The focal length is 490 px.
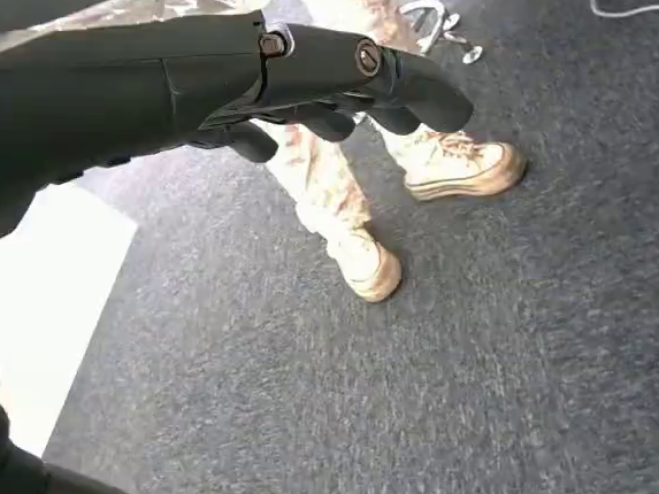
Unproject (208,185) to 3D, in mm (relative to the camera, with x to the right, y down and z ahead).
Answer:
(-420, -214, 1710)

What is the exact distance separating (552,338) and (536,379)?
59 millimetres

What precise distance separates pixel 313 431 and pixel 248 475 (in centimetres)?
14.7

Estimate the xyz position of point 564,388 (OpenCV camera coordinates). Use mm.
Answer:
(286, 174, 601)

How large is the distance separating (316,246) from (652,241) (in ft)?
2.12

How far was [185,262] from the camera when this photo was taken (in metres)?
1.48

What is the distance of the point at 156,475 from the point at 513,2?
1299mm

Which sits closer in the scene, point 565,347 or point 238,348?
point 565,347

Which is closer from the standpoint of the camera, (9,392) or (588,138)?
(588,138)

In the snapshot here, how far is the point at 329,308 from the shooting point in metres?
0.96

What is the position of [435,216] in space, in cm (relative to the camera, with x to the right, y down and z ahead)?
(19.5, -5.6, 91.3)

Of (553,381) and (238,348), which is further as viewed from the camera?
(238,348)

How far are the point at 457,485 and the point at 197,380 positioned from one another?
0.67 meters

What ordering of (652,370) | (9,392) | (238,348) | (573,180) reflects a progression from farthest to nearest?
(9,392), (238,348), (573,180), (652,370)

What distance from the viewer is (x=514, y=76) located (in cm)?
98.4

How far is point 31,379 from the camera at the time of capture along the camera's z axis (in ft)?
5.07

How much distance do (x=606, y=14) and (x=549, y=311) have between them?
61.7cm

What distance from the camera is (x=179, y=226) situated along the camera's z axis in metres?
1.66

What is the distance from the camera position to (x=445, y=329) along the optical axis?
761 millimetres

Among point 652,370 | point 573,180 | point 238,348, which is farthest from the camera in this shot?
point 238,348

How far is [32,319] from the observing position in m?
1.61

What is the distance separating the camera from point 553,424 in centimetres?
58.7

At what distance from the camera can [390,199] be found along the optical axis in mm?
1022
